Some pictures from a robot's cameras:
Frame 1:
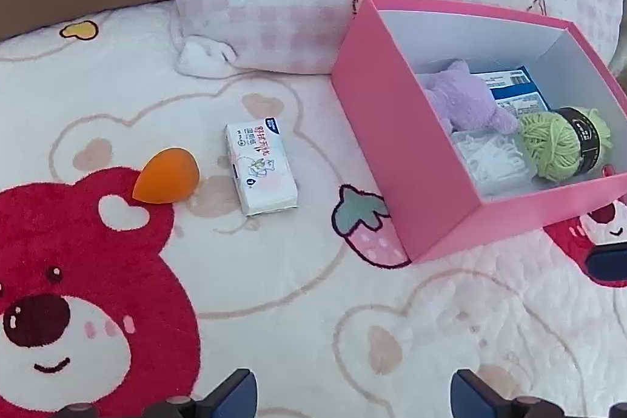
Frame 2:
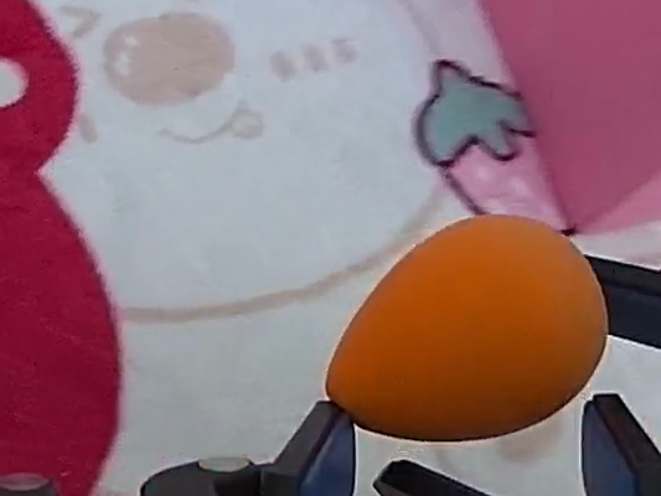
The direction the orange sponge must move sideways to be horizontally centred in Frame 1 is right.
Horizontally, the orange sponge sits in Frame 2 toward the right.
